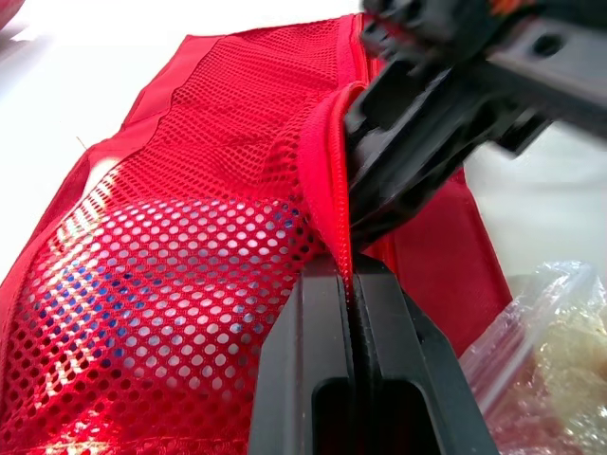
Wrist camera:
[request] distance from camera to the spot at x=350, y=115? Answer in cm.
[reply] Approx. 11.2 cm
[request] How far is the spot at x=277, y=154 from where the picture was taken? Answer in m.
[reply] Approx. 0.136 m
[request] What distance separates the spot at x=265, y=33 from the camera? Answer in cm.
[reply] Approx. 28.7 cm
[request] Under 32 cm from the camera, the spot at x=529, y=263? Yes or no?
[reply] Yes
